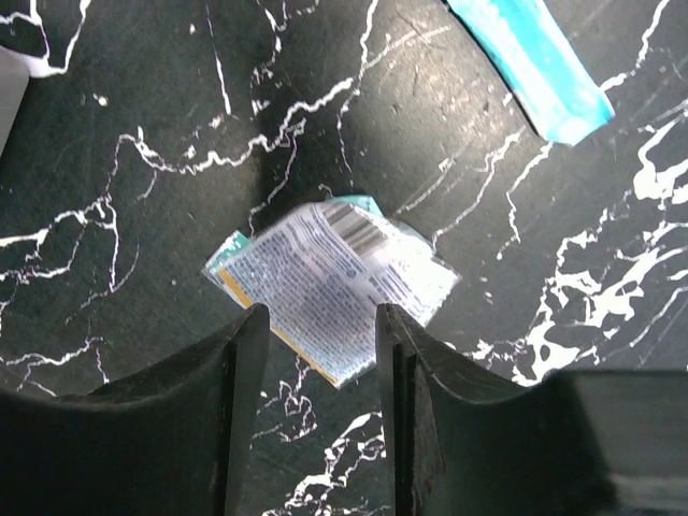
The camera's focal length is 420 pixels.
Compute the depth difference, point 301,405 minus point 281,267. Answer in cm. 4.6 centimeters
What is the distance between the teal strip packet seen at 532,60 and the small flat printed sachet seen at 332,284, measured point to point (cm)? 10.0 centimeters
Is it point 133,48 or point 111,354 that's farther from the camera? Point 111,354
Who's closer to the camera, point 254,472 or point 160,90? Point 160,90
